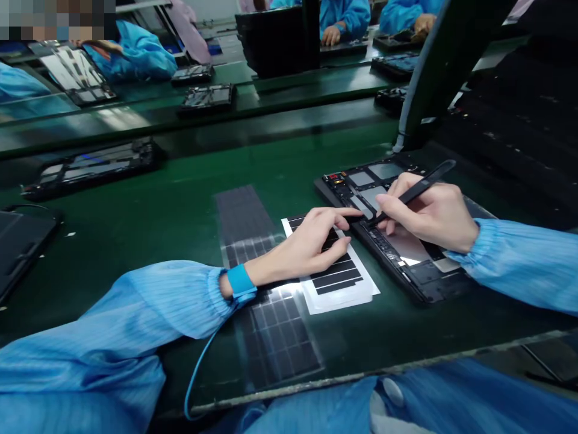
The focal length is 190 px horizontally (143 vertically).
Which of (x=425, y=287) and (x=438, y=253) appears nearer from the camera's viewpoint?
(x=425, y=287)

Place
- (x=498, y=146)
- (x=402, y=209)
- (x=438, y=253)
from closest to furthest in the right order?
(x=402, y=209) → (x=438, y=253) → (x=498, y=146)

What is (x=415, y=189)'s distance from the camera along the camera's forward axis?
0.521 feet

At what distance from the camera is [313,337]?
18.4 cm

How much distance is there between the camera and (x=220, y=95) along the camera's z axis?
618 mm

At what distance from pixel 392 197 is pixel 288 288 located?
17.3cm

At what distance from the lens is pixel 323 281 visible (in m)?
0.210

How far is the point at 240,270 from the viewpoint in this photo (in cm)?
20.4

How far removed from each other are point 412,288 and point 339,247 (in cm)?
8.6

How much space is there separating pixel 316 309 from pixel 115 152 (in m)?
0.604

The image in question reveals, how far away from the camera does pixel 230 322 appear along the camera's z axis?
0.674ft

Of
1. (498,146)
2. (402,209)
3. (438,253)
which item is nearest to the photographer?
(402,209)

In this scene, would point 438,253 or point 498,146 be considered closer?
point 438,253

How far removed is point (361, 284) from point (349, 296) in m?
0.021

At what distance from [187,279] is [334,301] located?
0.151 metres

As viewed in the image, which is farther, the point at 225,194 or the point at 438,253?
the point at 225,194

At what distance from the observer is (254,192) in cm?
32.4

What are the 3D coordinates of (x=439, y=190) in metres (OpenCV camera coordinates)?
(0.127, -0.030, 0.150)

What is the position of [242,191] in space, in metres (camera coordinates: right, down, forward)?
(-0.080, -0.058, 0.331)

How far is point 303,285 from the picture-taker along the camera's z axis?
0.698 feet

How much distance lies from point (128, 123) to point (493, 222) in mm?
1232

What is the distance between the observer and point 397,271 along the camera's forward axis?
0.615 feet

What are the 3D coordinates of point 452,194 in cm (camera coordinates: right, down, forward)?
(13.6, -2.5, 14.8)
